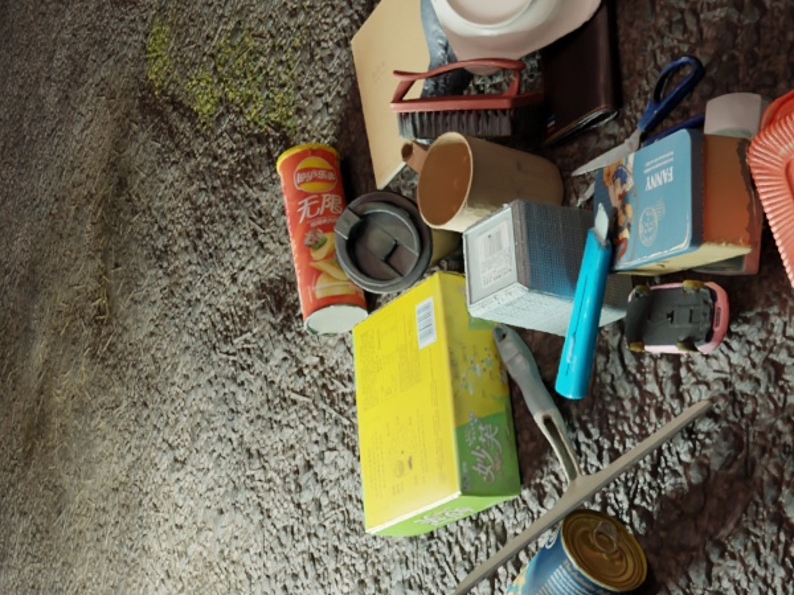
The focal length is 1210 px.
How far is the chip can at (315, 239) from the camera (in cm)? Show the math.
Opposite edges: (305, 143), (337, 334)
True size across the line of sight ≈ 21.3 cm
Apparent size = √((337 - 305)² + (334 - 143)²) = 194 px
Depth = focal length · true size / apparent size = 1210 · 21.3 / 194 = 132.9 cm
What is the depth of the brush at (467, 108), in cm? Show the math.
Opposite edges: (390, 102), (543, 95)
True size across the line of sight ≈ 13.8 cm
Apparent size = √((543 - 390)² + (102 - 95)²) = 153 px
Depth = focal length · true size / apparent size = 1210 · 13.8 / 153 = 109.1 cm
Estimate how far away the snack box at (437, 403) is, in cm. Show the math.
Opposite edges: (428, 276), (445, 525)
True size across the line of sight ≈ 23.1 cm
Apparent size = √((445 - 428)² + (525 - 276)²) = 250 px
Depth = focal length · true size / apparent size = 1210 · 23.1 / 250 = 111.8 cm
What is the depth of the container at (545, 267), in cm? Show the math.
Opposite edges: (465, 278), (631, 279)
True size across the line of sight ≈ 13.5 cm
Apparent size = √((631 - 465)² + (279 - 278)²) = 166 px
Depth = focal length · true size / apparent size = 1210 · 13.5 / 166 = 98.4 cm
